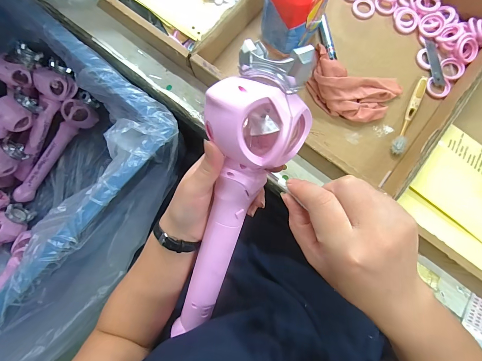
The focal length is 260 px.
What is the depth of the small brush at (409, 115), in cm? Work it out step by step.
Edge pixels: (426, 76), (394, 155)
Actual size across the line of sight ≈ 13.1 cm
Size in the image = sqrt((426 - 394)^2 + (155 - 76)^2) = 85 px
Depth = focal length * actual size / size in the image = 260 * 13.1 / 85 = 40.1 cm
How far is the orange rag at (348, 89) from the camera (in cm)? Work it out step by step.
Edge pixels: (316, 50), (402, 90)
Actual size across the line of sight ≈ 14.2 cm
Size in the image = sqrt((402 - 316)^2 + (90 - 50)^2) = 95 px
Depth = focal length * actual size / size in the image = 260 * 14.2 / 95 = 38.9 cm
